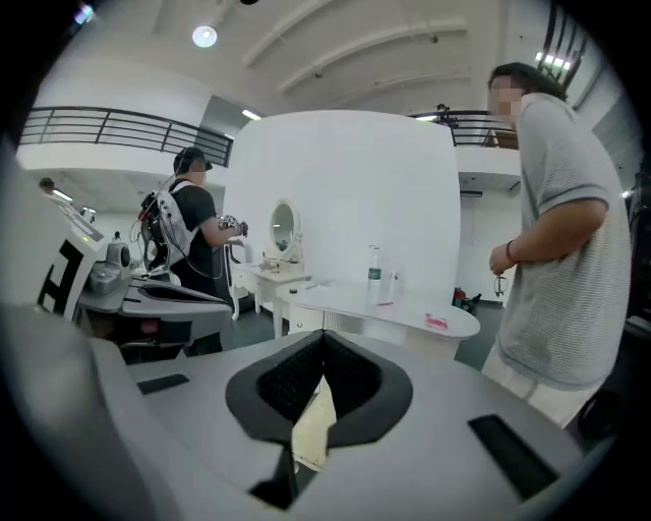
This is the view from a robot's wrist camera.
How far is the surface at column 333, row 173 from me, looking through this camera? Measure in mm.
Around 1310 mm
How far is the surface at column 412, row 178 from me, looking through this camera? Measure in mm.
Around 945 mm
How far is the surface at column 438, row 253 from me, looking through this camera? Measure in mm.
Around 891 mm
